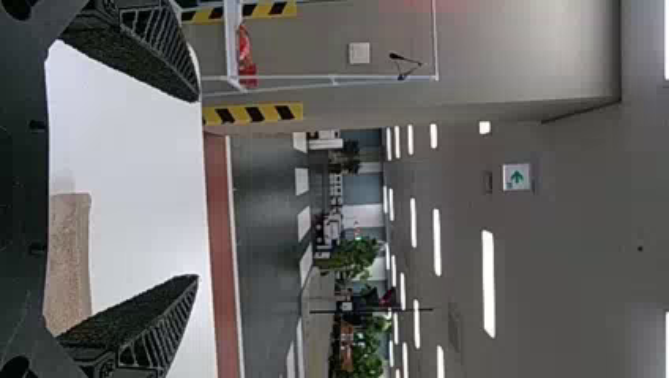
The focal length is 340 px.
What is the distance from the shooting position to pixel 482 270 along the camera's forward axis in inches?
168.71

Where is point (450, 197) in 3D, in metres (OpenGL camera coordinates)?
(1.863, -0.162, -5.495)

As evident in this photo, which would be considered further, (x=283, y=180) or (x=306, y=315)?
(x=306, y=315)

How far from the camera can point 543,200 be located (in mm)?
2876

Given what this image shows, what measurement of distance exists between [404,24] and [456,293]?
4.54 meters

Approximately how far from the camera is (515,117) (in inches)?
102.34

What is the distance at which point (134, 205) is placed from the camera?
16.62 inches

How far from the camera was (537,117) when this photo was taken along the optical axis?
256.1cm

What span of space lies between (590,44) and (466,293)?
3.83 metres

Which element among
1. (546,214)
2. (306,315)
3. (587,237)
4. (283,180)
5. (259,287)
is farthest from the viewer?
(306,315)

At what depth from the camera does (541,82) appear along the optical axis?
6.608 ft

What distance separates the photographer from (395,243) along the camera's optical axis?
8.44 m

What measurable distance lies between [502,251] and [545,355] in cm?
107.2

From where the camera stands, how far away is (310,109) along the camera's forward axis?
2.12 meters

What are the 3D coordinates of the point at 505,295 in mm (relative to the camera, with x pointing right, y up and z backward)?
(1840, -1162, -3654)

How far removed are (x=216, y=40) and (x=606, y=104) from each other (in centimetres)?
246.0

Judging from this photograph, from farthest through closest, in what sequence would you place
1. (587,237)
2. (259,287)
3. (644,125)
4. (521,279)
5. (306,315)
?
(306,315) > (259,287) > (521,279) > (587,237) > (644,125)

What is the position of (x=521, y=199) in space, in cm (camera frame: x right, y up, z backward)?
(177.8, -11.1, -323.5)

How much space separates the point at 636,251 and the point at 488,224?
2.09m

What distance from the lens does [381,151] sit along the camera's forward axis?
30.543 feet

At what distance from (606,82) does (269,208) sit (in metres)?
3.65

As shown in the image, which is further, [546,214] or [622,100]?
[546,214]
